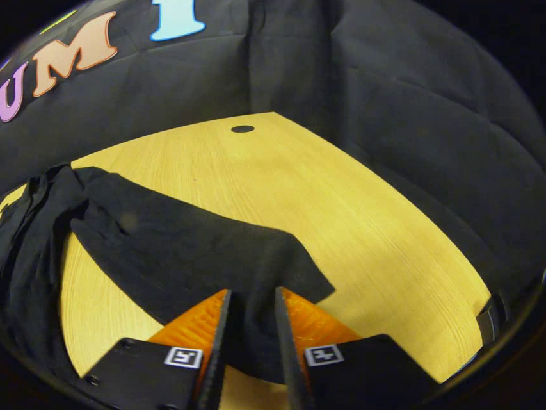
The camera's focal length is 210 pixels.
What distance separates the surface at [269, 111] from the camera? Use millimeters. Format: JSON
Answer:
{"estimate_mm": 612}
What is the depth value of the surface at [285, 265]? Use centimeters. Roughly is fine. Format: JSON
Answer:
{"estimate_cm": 16}
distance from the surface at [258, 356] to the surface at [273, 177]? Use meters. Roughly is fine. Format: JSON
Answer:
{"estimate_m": 0.23}
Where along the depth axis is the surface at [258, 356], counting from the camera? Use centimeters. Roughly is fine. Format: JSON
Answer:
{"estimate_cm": 10}
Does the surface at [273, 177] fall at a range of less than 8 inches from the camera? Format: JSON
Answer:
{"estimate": false}
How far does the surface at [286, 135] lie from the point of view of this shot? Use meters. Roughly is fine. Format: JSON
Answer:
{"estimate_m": 0.41}
